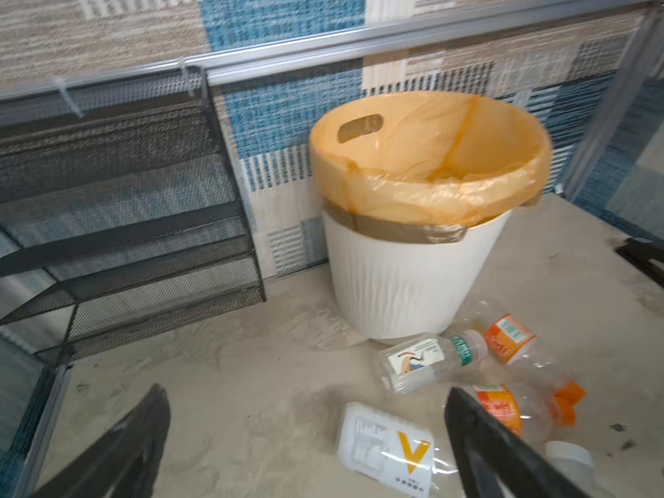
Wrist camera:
**Compute the depth of the surface at (436,23) in camera coordinates. In centimetres, please. Reply in plain English.**
The depth of the surface at (436,23) is 39.0cm.

**depth of the surface at (52,276)
In centimetres, please. Reply in plain English.**
The surface at (52,276) appears at a camera distance of 41.3cm.

**what depth is the surface at (621,401) at
In centimetres, please. Reply in plain English.**
In camera coordinates, the surface at (621,401) has a depth of 41.6cm.

**Of the surface at (633,358) and the surface at (234,61), which sits deeper in the scene? Reply in plain English.**
Between the surface at (633,358) and the surface at (234,61), the object deeper in the scene is the surface at (633,358).

**Find the distance between the surface at (201,362) and the camera. In centimetres, please. Reply in plain English.**
Seen from the camera, the surface at (201,362) lies at a depth of 46.2cm.

**How far do you reckon the surface at (424,55) is from the surface at (52,276) in centimetres? Reply in plain English.**
The straight-line distance between the surface at (424,55) and the surface at (52,276) is 68.1cm.

**How far does the surface at (424,55) lie from the point of view of this shot in centimetres? Reply in plain English.**
Along the camera's viewing axis, the surface at (424,55) is 44.4cm out.

